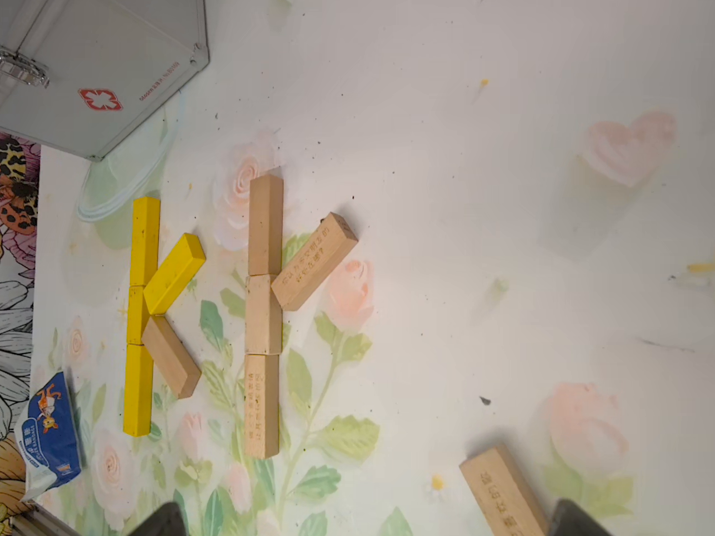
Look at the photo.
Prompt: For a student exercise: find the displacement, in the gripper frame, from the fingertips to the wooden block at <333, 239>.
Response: 1.0 inches to the left, 0.3 inches up and 7.5 inches forward

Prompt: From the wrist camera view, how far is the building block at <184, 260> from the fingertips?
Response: 13.0 inches

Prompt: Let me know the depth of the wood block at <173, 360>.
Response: 14.3 inches

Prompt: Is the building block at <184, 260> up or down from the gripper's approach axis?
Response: down

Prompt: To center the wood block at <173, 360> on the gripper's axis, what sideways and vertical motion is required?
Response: 7.5 inches to the left and 4.8 inches down

